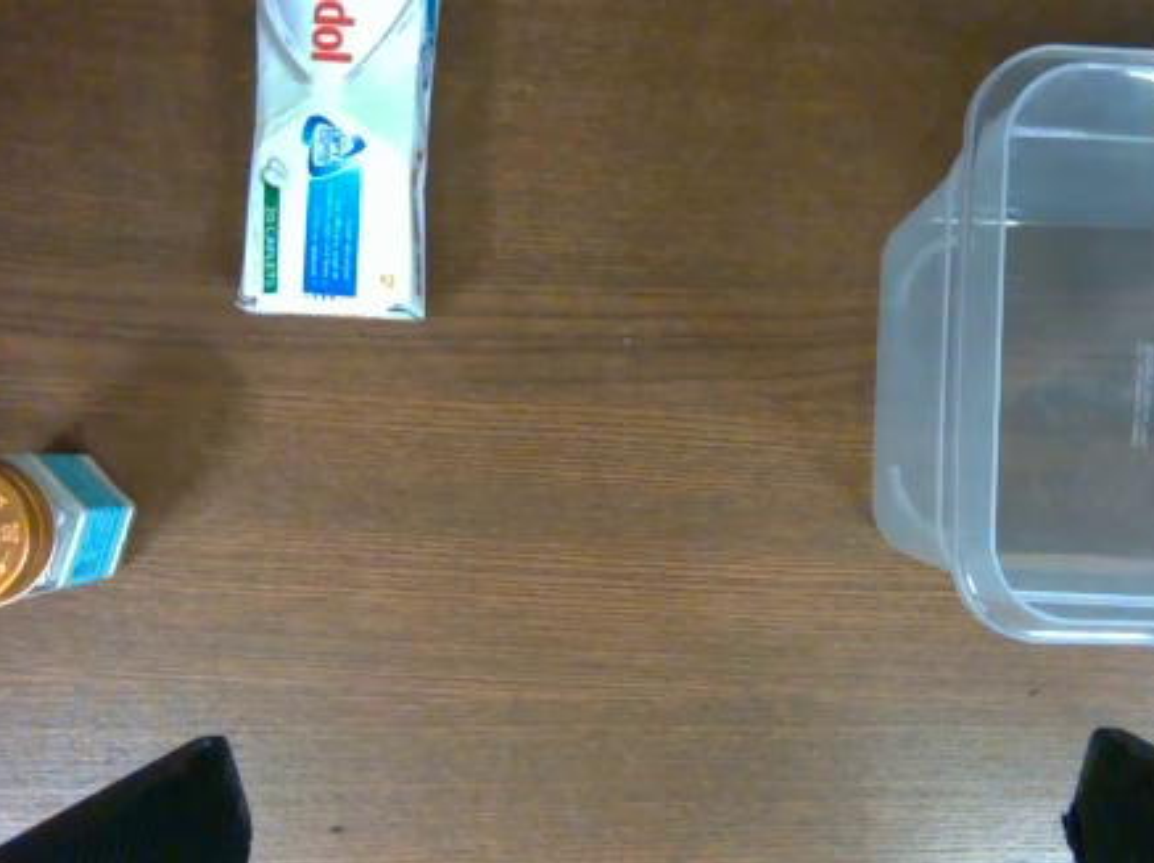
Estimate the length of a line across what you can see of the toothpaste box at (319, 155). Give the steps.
Physical size ~ 4.6 cm
Edges: (255, 152), (424, 160)
Apparent size = sqrt((424 - 255)**2 + (160 - 152)**2) = 169 px
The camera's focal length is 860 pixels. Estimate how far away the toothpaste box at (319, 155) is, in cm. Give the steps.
Distance = focal length * physical size / apparent size = 860 * 4.6 / 169 = 23.4 cm
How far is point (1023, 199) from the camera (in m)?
0.273
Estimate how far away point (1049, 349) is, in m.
0.292
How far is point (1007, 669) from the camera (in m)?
0.292
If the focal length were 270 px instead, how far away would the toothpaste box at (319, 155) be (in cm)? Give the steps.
Distance = focal length * physical size / apparent size = 270 * 4.6 / 169 = 7.3 cm
